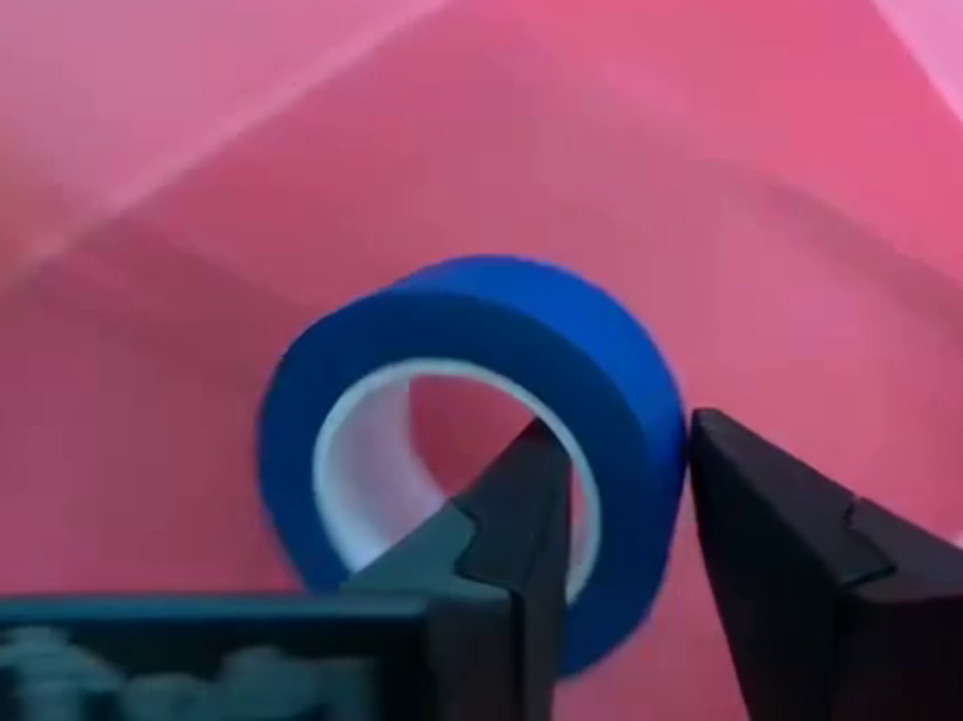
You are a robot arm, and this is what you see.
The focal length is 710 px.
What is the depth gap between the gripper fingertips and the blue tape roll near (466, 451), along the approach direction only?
Approx. 2.9 centimeters.
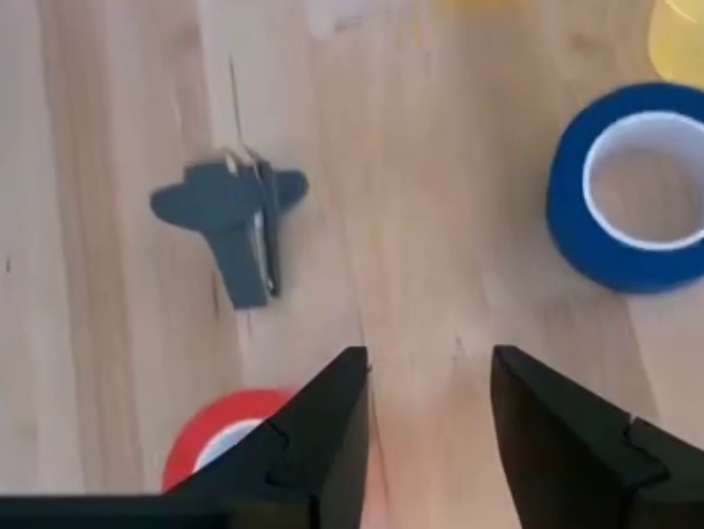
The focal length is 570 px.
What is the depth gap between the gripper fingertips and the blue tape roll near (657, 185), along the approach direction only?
Approx. 9.2 centimeters.
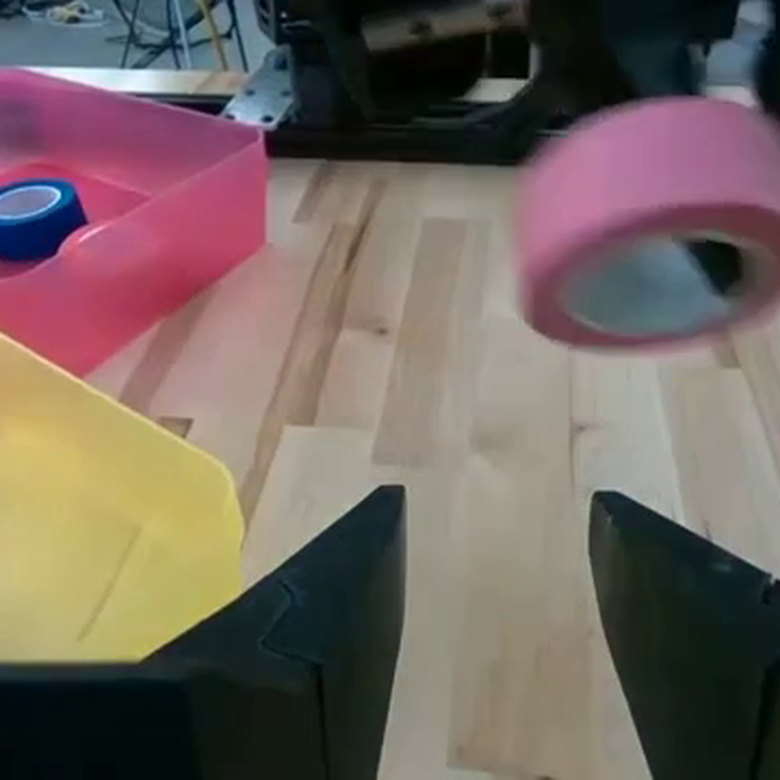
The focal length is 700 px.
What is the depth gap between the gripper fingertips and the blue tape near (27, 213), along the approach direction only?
Approx. 33.5 centimeters.
